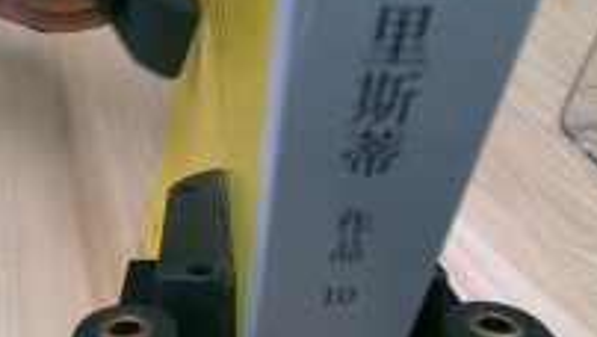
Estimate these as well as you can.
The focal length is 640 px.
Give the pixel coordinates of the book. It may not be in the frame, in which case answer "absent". [391, 45]
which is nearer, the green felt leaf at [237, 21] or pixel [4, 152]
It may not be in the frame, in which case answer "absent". absent
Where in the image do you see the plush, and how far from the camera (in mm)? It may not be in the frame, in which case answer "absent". absent
